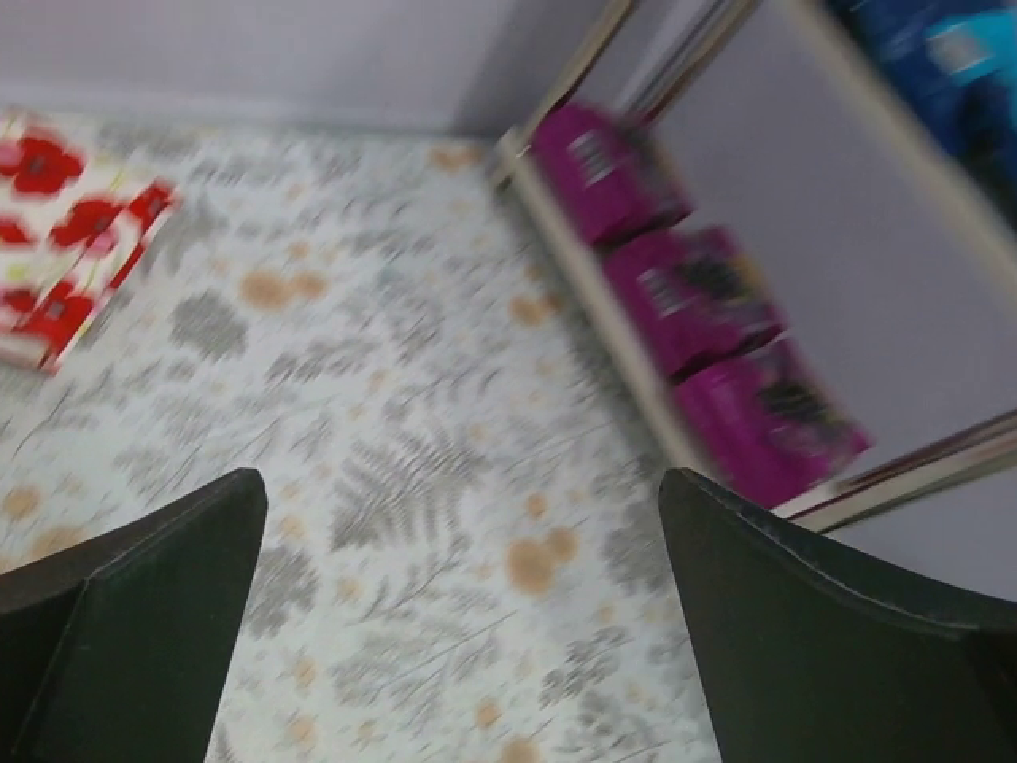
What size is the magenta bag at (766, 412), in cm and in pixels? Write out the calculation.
Actual span ≈ 12.4 cm
Endpoints: (732, 360), (814, 486)
Apparent span = sqrt((814 - 732)^2 + (486 - 360)^2) = 150 px
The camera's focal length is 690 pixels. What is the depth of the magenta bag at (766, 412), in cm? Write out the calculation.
Depth = focal length * actual span / apparent span = 690 * 12.4 / 150 = 57.0 cm
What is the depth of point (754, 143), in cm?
81.4
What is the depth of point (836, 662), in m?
0.078
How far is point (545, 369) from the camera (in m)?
0.672
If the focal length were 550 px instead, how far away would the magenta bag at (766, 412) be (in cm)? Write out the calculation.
Depth = focal length * actual span / apparent span = 550 * 12.4 / 150 = 45.5 cm
